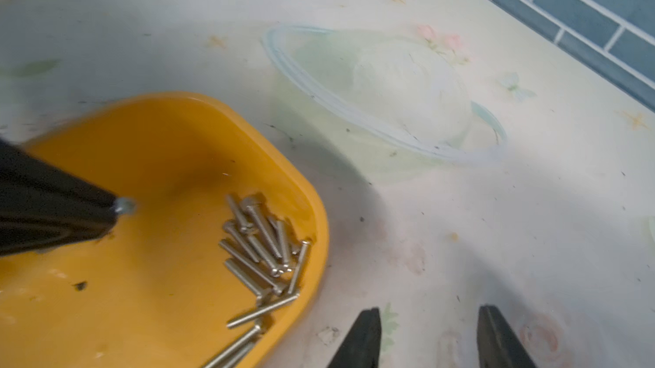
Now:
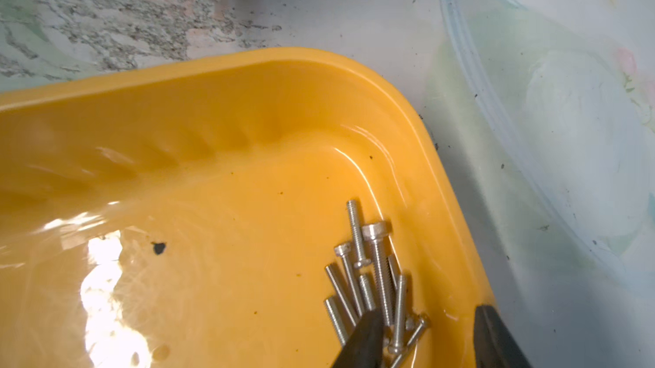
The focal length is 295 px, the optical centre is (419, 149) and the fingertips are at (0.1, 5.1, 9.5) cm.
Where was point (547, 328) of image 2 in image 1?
[416, 213]
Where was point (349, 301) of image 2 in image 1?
[244, 255]
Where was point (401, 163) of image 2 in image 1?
[251, 155]
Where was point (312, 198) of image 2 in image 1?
[196, 205]
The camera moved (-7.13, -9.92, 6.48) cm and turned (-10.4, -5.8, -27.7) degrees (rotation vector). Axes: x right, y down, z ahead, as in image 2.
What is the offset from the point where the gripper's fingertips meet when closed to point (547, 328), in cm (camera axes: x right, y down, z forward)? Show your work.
Match in image 1: (416, 213)
Lens distortion: small
Without the rotation = (416, 213) rotated by (10.4, 5.8, 27.7) degrees = (428, 159)
Parallax in y = 159 − 328 = -169 px
Pixels from centre = 159 − 149 = 10 px
Depth = (focal length × move down − pixels from centre × move ahead) ÷ parallax = (295 × (-9.92) − 10 × 6.48) ÷ (-169) = (-2926.4 − 64.8) ÷ (-169) = -2991.2 ÷ (-169) = 17.7 cm
Right of the camera ≈ 7.7 cm
Down from the camera ≈ 10.0 cm
Offset = (right, down, depth) − fingertips = (7.7, 10.0, 17.7) − (0.1, 5.1, 9.5) = (7.6, 4.9, 8.2) cm
Is that point where the fingertips would close? no
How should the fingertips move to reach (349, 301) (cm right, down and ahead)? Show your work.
Match in image 1: (244, 255)
Lens distortion: small
Without the rotation = (244, 255) rotated by (10.4, 5.8, 27.7) degrees = (270, 117)
Parallax in y = 117 − 301 = -184 px
Pixels from centre = 117 − 149 = -32 px
Depth = (focal length × move down − pixels from centre × move ahead) ÷ parallax = (295 × (-9.92) − (-32) × 6.48) ÷ (-184) = (-2926.4 − (-207.36)) ÷ (-184) = -2719.04 ÷ (-184) = 14.8 cm
Right of the camera ≈ -3.5 cm
Down from the camera ≈ 7.1 cm
Offset = (right, down, depth) − fingertips = (-3.5, 7.1, 14.8) − (0.1, 5.1, 9.5) = (-3.6, 2.0, 5.3) cm
Is that point where the fingertips would close? no
